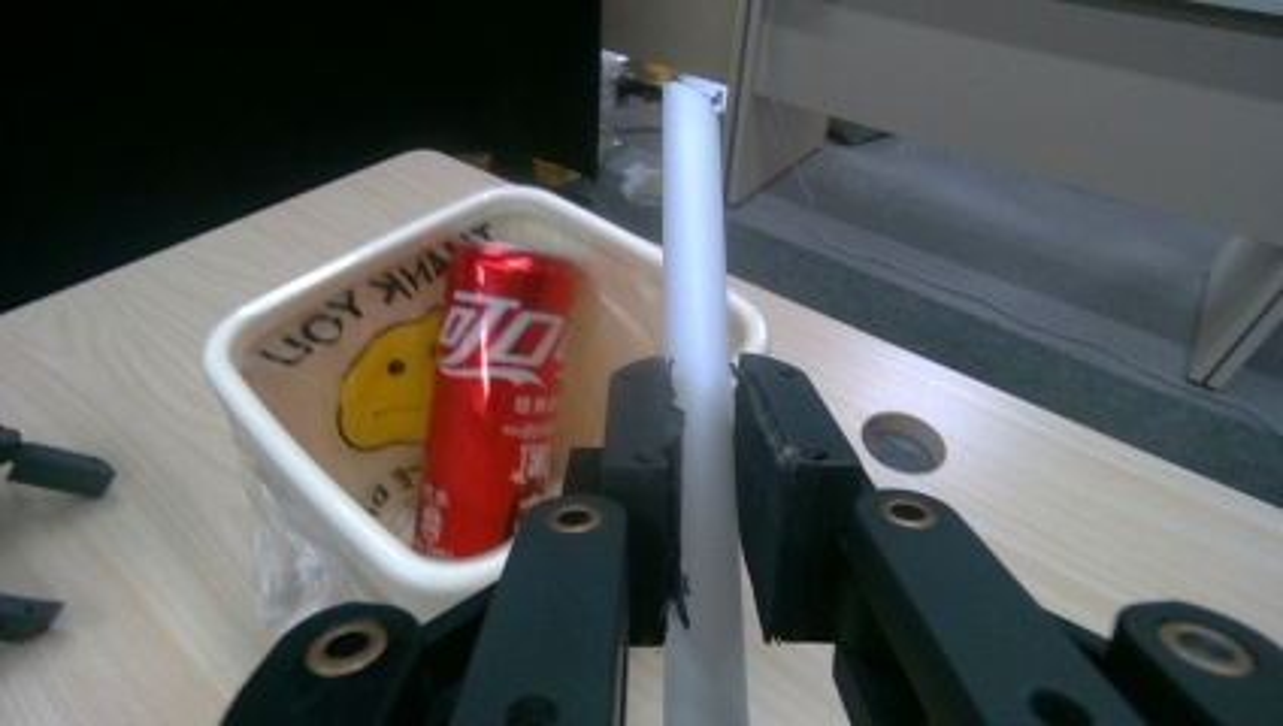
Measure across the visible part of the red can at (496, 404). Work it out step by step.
Physical size: about 5.1 cm
Edge pixels: (434, 396), (554, 412)
Size in the image = sqrt((554 - 434)^2 + (412 - 396)^2) = 121 px
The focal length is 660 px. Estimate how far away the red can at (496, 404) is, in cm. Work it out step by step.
Depth = focal length * physical size / size in the image = 660 * 5.1 / 121 = 27.8 cm
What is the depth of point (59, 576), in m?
0.319
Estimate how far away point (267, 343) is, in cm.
24.7
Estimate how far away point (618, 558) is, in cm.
6.3
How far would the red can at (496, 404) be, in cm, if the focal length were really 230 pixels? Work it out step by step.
Depth = focal length * physical size / size in the image = 230 * 5.1 / 121 = 9.7 cm
